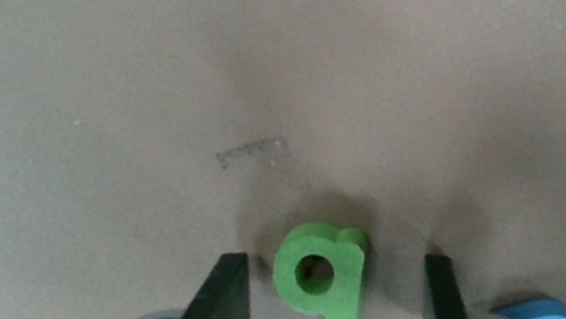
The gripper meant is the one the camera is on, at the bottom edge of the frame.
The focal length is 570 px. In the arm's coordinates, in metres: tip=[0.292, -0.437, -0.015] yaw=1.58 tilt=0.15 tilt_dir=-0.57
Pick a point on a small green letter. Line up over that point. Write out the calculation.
Small green letter: at (321, 258)
Where the gripper would land: (333, 307)
Error right in the image ≈ -0.003 m
Error up in the image ≈ 0.018 m
Image right, in the arm's axes = (cos(yaw), sin(yaw)) = (cos(1.58), sin(1.58)) = (-0.009, 1.000)
Image up, in the arm's axes = (-sin(yaw), cos(yaw)) = (-1.000, -0.009)
Move = error right × image right + error up × image up = -0.003 × (-0.009, 1.000) + 0.018 × (-1.000, -0.009) = (-0.018, -0.003) m
Target = tip + move = (0.292, -0.437) + (-0.018, -0.003) = (0.274, -0.440) m
Distance to move = √((-0.018)² + (-0.003)²) = 0.018 m
Lined up to begin with (within 0.02 m)? 0.018 < 0.02, so yes
